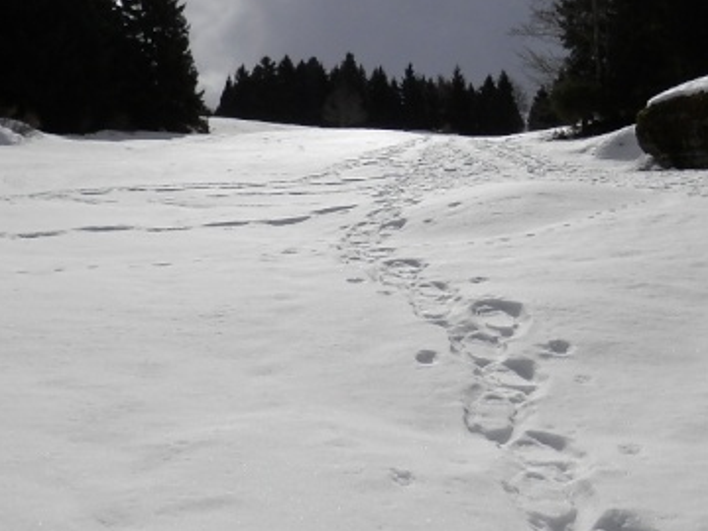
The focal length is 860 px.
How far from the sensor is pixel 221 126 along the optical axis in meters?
38.1

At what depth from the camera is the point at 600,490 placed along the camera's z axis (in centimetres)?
342

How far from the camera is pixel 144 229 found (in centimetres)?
905

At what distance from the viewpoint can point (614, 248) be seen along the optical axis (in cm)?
673

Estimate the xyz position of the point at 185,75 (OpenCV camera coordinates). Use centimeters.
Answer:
(-645, -734, 3309)

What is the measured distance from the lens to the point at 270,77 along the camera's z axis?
231 ft

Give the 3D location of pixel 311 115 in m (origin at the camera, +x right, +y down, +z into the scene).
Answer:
(-3.42, -12.27, 69.51)

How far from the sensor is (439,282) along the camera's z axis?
644cm

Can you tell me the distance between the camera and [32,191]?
12.3 metres

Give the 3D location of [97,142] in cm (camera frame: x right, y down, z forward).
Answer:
(-645, -316, 2217)

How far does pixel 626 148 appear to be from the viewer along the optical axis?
15.7 meters

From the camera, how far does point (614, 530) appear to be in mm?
3174
